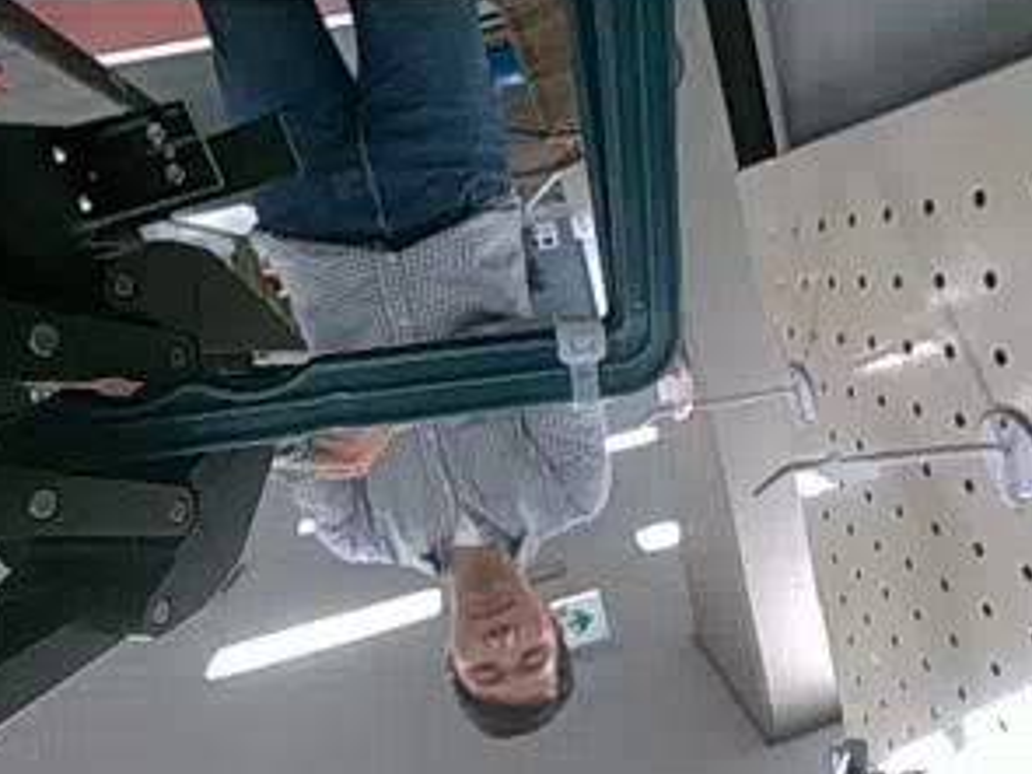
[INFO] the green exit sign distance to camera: 334.8 cm
